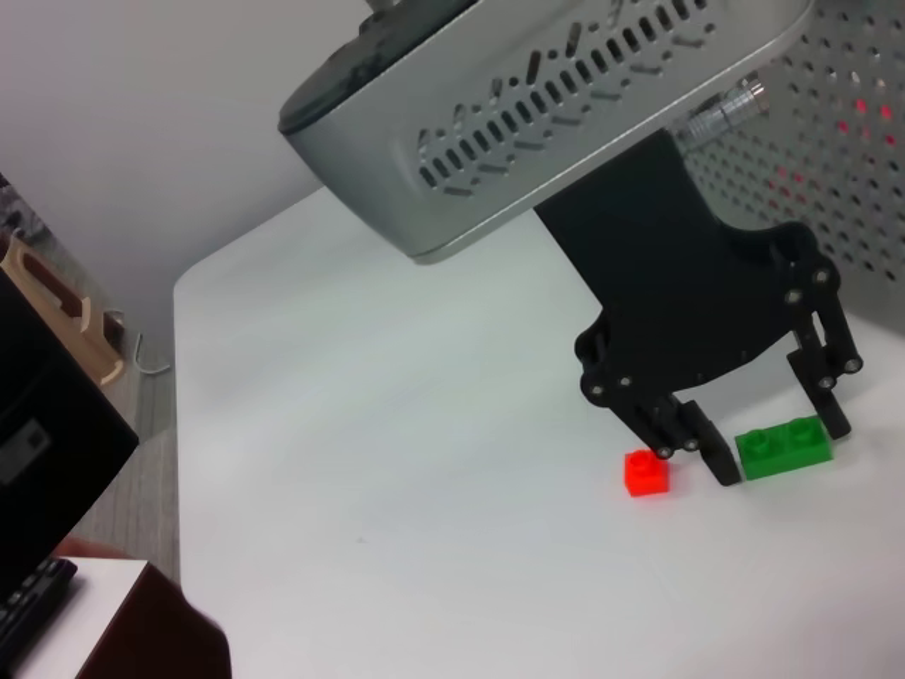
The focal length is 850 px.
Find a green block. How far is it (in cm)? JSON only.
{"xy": [784, 446], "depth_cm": 32.0}
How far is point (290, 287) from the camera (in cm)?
62.4
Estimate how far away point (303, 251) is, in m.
0.661
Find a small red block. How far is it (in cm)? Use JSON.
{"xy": [646, 473], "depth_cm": 33.5}
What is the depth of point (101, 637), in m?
0.758
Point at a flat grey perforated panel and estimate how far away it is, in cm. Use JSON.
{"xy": [849, 136], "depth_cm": 28.8}
